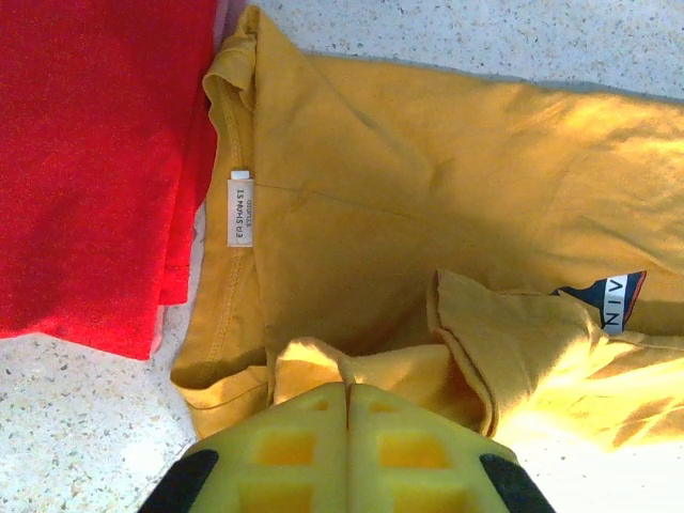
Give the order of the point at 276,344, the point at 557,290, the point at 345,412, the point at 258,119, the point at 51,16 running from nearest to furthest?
the point at 345,412, the point at 51,16, the point at 258,119, the point at 276,344, the point at 557,290

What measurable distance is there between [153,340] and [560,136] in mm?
296

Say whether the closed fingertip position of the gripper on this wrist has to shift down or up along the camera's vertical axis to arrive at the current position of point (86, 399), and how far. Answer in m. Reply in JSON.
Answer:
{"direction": "down", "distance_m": 0.049}

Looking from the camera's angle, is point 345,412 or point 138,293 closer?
point 345,412

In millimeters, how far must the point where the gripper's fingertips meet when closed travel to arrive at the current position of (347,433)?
25

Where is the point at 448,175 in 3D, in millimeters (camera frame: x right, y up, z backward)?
(70, 53, -275)

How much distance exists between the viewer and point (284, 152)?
23.6cm

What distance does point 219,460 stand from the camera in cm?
6.2

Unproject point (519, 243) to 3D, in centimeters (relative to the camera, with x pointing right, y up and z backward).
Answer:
(12.3, 0.9, -28.7)

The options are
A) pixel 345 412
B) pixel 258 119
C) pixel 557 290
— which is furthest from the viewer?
pixel 557 290

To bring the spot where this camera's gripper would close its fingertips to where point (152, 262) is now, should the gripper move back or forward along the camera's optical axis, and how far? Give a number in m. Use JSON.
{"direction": "forward", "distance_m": 0.108}

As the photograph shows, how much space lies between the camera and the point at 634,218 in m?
0.30

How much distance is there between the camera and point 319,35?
25.5 centimetres

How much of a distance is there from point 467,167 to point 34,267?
0.821 ft

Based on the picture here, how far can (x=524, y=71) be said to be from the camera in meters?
0.28

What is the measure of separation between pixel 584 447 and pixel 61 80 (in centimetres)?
39.7

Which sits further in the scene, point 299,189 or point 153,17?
point 299,189

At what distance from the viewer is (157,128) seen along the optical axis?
0.20m

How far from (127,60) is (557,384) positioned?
0.30 m

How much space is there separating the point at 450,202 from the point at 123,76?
0.20m

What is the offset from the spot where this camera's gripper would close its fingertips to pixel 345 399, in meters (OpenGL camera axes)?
(-0.001, 0.006, 0.012)

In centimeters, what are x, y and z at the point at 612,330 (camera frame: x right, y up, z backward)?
(20.1, -5.5, -30.5)

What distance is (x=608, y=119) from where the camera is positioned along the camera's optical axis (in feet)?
0.95

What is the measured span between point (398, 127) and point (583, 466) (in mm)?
283

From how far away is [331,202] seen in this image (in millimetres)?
253

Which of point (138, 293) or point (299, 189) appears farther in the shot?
point (299, 189)

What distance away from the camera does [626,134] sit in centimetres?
29.5
